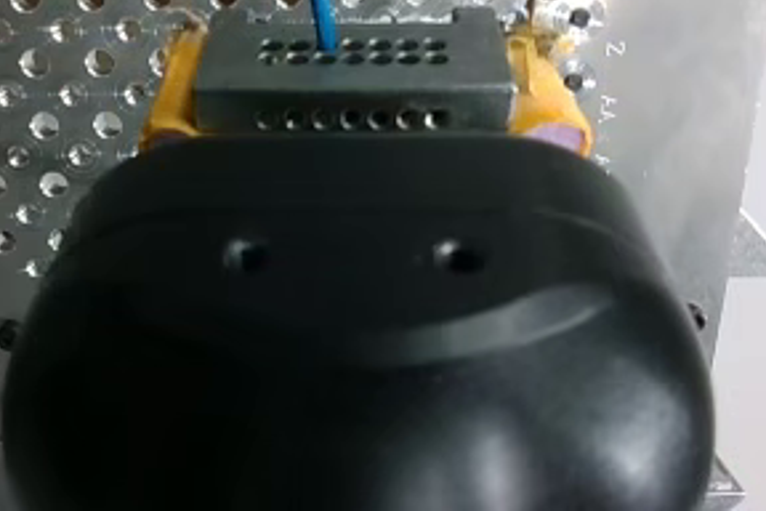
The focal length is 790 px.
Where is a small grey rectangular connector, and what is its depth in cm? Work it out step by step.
Pixel: (413, 78)
Edges: (200, 72), (508, 68)
Size in the image = √((508 - 200)² + (72 - 68)²) = 308 px
Physical size ≈ 4.7 cm
Depth = focal length × physical size / size in the image = 790 × 4.7 / 308 = 12.1 cm
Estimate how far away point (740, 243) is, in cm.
29.8
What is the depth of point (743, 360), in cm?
33.0
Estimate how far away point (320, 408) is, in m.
0.067
